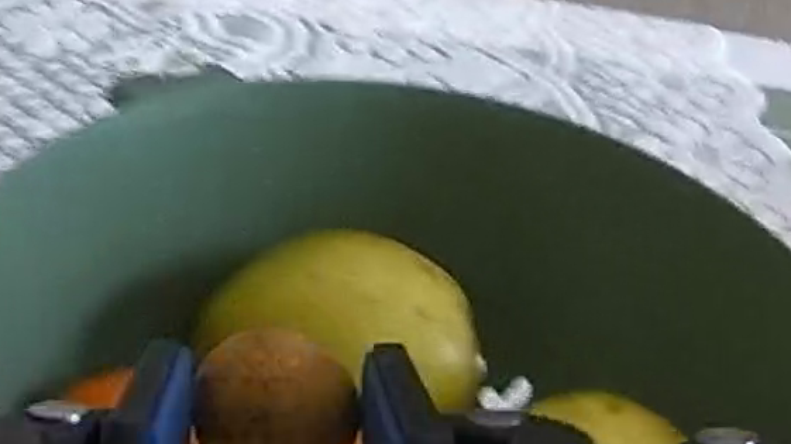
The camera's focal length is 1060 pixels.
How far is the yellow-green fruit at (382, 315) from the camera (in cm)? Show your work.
Physical size ≈ 6.0 cm
Edges: (228, 279), (475, 337)
Apparent size = √((475 - 228)² + (337 - 279)²) = 254 px
Depth = focal length · physical size / apparent size = 1060 · 6.0 / 254 = 25.0 cm
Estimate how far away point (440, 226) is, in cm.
27.4
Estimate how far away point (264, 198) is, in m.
0.270
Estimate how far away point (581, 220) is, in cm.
26.3
